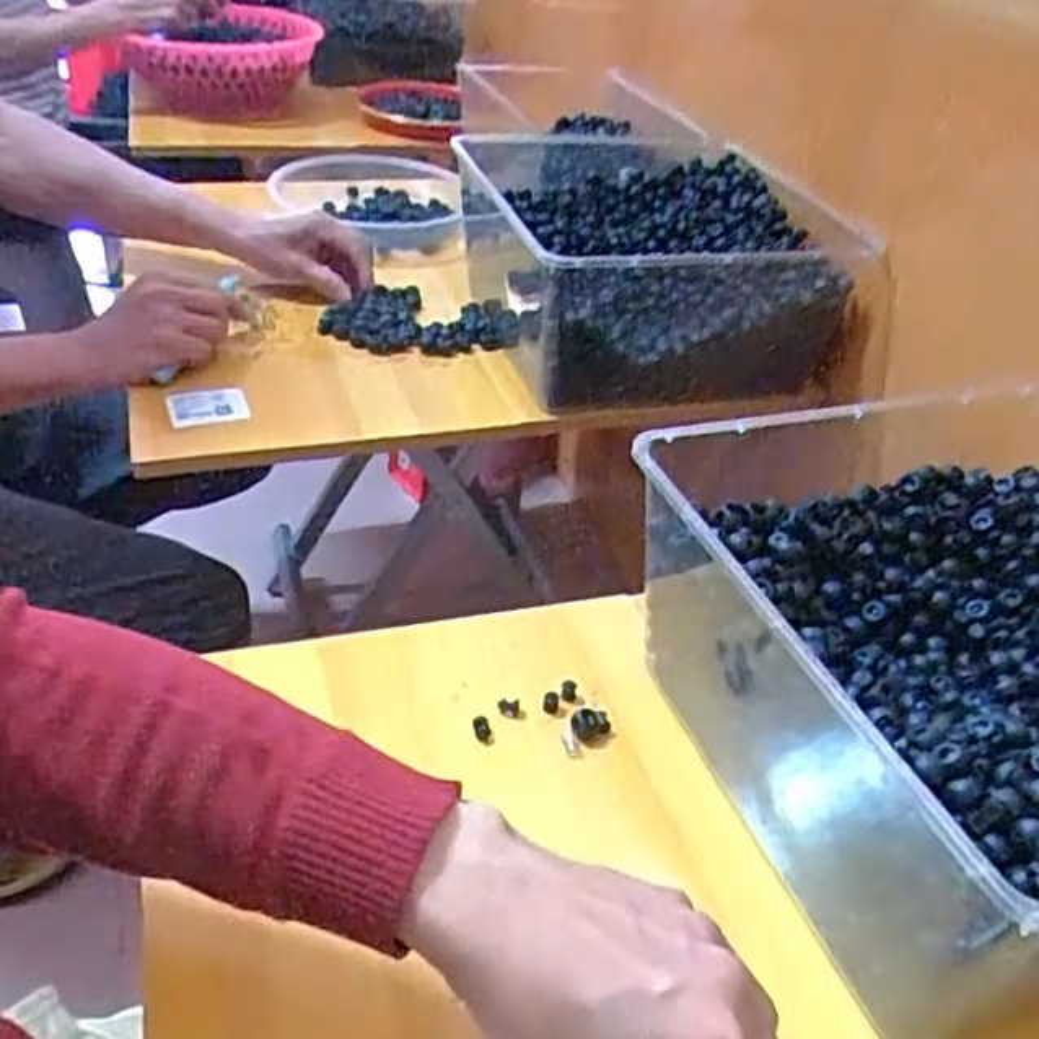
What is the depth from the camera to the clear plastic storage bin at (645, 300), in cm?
95.6
